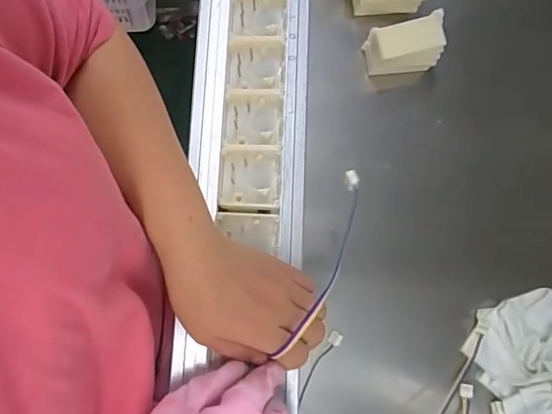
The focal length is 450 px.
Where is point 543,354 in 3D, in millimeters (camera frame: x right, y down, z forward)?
(272, 151, 493)

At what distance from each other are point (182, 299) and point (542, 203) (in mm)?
2093

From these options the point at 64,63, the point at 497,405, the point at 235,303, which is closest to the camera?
the point at 64,63

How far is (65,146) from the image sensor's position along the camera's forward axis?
22.2 centimetres

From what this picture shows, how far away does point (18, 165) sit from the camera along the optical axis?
7.57 inches

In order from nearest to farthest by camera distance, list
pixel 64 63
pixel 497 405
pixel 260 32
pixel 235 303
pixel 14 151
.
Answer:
pixel 14 151 → pixel 64 63 → pixel 235 303 → pixel 260 32 → pixel 497 405

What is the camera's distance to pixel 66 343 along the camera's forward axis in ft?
0.72

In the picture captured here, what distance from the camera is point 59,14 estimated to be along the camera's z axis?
260 mm

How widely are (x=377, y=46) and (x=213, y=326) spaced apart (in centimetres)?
37.2

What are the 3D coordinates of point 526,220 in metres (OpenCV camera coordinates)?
(1.025, 0.057, 1.974)

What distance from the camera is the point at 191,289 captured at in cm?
30.9

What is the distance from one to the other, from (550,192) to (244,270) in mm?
2073

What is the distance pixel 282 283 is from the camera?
1.079 feet

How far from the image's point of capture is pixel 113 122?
1.000ft

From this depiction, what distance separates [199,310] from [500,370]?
35.2 centimetres

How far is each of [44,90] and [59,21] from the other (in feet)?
0.22

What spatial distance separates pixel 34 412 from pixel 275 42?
1.076 ft

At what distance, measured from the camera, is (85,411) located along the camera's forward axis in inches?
9.30

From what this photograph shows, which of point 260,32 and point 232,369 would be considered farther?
point 260,32

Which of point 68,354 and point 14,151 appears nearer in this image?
point 14,151

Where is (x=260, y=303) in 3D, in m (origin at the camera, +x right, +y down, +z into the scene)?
(-0.012, 0.067, 0.312)

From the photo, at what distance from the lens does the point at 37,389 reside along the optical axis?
20.3 centimetres

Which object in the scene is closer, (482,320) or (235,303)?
(235,303)
